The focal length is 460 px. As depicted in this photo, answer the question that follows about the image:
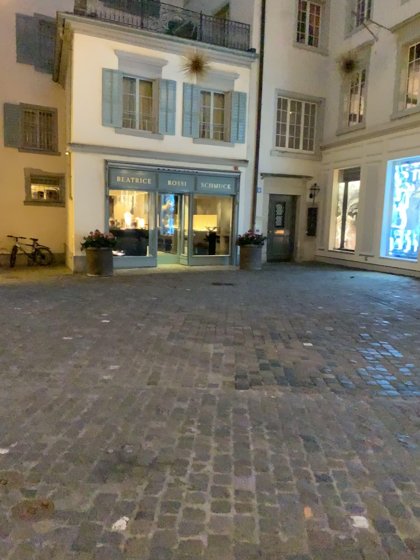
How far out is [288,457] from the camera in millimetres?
2537

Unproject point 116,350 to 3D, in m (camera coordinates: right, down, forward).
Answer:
(-0.91, 0.75, 4.55)

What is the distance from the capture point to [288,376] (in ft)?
12.8

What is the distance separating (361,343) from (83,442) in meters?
3.24

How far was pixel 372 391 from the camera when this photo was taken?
359 centimetres

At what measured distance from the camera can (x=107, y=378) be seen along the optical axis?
3.76m

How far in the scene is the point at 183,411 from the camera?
3143 millimetres

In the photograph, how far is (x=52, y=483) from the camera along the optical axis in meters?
2.22

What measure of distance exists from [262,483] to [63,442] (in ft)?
3.81

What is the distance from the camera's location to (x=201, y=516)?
1.99 m

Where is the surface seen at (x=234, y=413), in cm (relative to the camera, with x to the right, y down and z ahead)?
(17, 94, 312)

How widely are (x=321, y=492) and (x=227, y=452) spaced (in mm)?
570

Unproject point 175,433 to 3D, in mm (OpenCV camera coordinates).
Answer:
(-206, 963, 2809)

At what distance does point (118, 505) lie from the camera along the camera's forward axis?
6.78ft

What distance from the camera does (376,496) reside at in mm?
2176

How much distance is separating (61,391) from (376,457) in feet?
7.24
